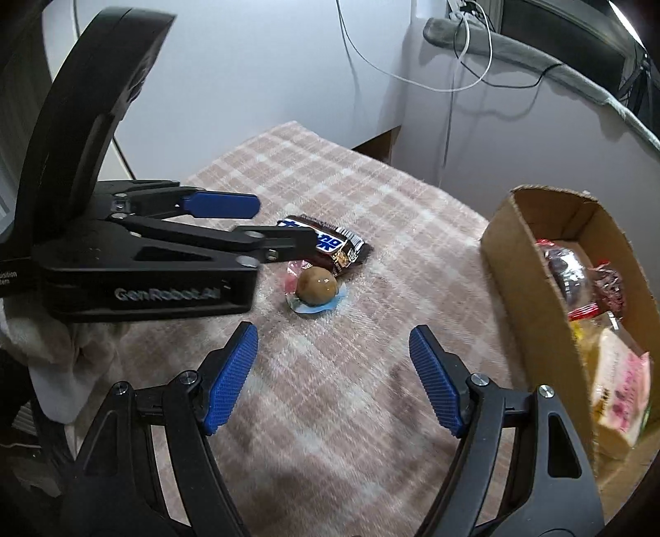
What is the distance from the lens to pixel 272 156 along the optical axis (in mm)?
280

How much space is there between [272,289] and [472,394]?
145 millimetres

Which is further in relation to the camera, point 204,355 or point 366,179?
point 366,179

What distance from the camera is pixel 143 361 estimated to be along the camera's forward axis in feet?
0.459

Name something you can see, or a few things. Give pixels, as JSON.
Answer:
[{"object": "pink packet", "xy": [619, 397]}]

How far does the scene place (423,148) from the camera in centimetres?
61.0

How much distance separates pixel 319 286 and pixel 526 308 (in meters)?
0.139

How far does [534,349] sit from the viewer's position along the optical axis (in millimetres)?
116

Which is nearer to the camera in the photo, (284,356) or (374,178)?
(284,356)

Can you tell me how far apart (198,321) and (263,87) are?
12.49 inches

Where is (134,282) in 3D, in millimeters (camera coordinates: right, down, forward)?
(-57, 6, 58)

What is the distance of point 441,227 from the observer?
0.206m

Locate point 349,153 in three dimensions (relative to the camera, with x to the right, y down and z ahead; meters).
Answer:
(0.020, -0.122, 0.273)

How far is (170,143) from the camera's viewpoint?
0.801 feet

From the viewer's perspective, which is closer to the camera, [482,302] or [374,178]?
[482,302]

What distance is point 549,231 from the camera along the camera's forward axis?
0.597 ft

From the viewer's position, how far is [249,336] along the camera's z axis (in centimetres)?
10.7
